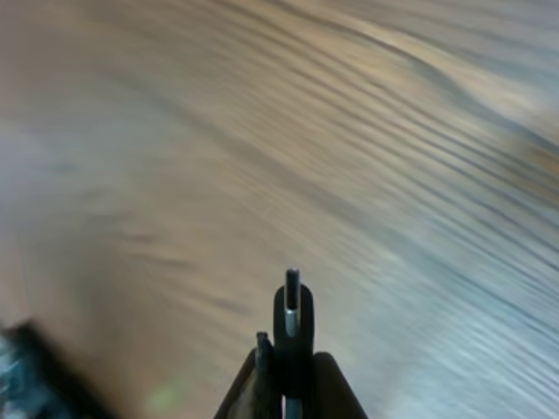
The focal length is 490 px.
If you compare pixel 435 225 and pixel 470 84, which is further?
pixel 435 225

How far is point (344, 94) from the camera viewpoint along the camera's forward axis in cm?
19.7

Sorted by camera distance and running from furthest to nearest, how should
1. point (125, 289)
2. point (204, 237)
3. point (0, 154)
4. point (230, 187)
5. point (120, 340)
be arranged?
point (0, 154) > point (120, 340) > point (125, 289) > point (204, 237) > point (230, 187)

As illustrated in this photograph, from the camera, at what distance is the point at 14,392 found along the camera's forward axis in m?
0.431

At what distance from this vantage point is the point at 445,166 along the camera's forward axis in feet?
0.587

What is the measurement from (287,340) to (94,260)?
311 mm

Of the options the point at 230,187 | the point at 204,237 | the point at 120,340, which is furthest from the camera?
the point at 120,340

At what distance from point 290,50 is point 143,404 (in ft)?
0.981

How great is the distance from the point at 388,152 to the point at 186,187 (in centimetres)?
12.6

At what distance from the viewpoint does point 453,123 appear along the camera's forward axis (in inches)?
6.79

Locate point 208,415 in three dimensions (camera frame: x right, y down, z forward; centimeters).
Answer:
(-4.6, 13.6, 33.2)

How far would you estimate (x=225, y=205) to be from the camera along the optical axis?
261 millimetres

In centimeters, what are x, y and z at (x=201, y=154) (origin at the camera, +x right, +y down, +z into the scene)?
(-4.1, -2.9, 26.1)

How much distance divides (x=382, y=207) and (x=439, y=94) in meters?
0.052

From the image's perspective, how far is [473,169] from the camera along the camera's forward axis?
6.81 inches

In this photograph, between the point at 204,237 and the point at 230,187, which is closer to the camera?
the point at 230,187

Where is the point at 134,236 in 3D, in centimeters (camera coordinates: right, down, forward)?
(-9.3, 1.7, 32.3)

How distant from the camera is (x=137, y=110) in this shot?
28.2 cm

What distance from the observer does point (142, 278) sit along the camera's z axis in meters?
0.331

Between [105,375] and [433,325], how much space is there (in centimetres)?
30.4

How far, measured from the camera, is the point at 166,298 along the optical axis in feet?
1.054

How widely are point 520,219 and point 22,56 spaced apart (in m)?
0.335

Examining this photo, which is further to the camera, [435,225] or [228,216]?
[228,216]
